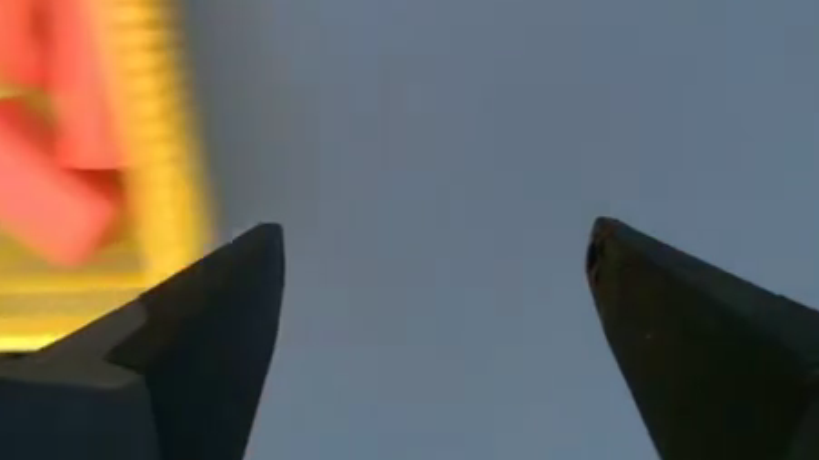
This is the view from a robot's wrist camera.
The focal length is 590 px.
To push the red block at (53, 204) off the farther of the photo's left and right edges, which side of it do I poke, right or left? Answer: Left
Would rotating the camera to the right push the red block at (53, 204) further from the centre of view? Answer: Yes
